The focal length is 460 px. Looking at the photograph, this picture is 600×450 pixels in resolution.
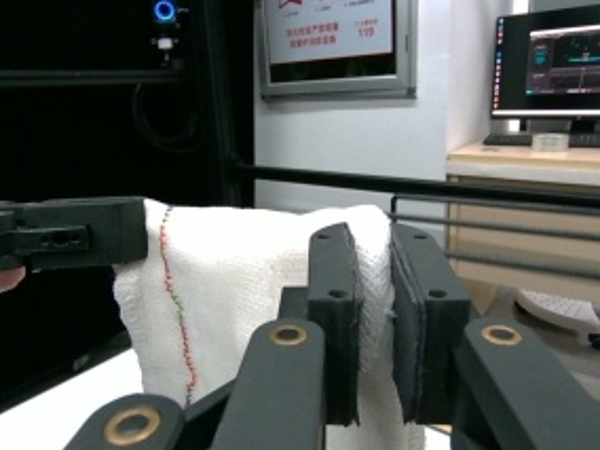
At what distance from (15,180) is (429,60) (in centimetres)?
121.4

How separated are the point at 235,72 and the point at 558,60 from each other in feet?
3.597

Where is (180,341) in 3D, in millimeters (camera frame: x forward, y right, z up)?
(174, -44, -43)

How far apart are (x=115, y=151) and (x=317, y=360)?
155.7 cm

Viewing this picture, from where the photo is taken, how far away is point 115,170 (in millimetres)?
1495

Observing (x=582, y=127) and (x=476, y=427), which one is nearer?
(x=476, y=427)

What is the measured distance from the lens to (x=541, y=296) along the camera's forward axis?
1782mm

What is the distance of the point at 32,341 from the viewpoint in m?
1.486

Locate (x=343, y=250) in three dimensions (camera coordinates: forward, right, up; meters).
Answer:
(0.094, 0.009, -0.005)

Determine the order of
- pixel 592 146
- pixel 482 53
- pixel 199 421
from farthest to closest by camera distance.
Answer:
pixel 482 53 > pixel 592 146 > pixel 199 421

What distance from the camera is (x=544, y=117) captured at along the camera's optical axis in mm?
1577

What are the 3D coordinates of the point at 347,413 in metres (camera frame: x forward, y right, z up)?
(0.079, 0.008, -0.033)

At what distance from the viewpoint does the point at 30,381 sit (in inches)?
59.09

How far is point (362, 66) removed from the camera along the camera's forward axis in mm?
1487

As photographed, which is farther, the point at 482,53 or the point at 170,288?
the point at 482,53

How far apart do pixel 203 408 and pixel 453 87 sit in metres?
1.466

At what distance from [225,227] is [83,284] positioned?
1.597m

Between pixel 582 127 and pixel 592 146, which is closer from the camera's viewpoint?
pixel 592 146

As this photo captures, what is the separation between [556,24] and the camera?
4.862 ft

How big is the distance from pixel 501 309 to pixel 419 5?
4.148 ft

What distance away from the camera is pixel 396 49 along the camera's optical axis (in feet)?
4.591

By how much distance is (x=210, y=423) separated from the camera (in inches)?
2.46

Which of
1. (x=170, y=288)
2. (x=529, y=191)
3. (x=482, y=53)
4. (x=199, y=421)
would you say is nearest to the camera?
(x=199, y=421)
